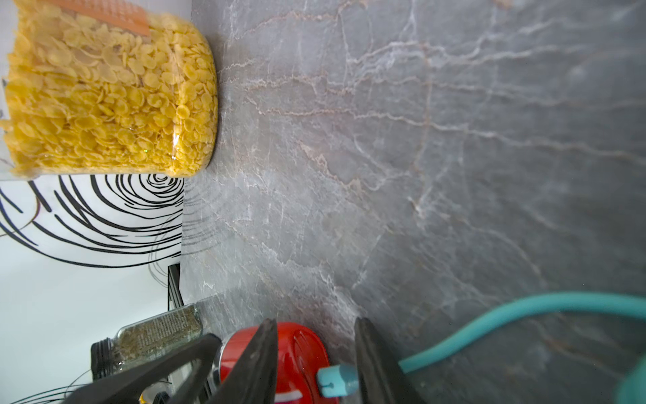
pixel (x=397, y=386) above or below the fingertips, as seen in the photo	below
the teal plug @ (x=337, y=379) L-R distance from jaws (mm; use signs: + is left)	-9
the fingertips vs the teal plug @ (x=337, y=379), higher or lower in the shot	higher
